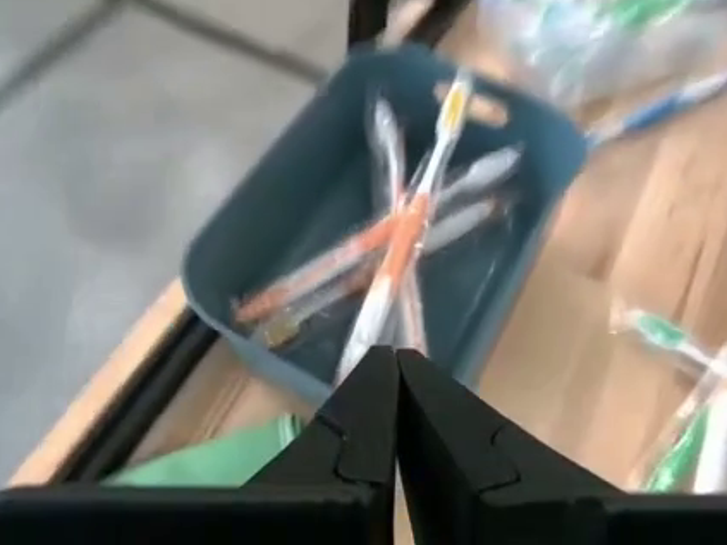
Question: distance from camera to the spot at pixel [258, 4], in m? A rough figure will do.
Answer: 1.83 m

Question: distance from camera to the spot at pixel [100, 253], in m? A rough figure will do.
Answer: 1.31 m

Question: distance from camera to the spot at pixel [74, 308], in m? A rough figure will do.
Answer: 1.23 m

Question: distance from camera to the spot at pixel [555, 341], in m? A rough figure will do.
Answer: 0.32 m

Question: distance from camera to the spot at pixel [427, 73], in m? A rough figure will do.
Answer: 0.33 m

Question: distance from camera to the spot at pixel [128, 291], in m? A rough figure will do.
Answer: 1.26 m

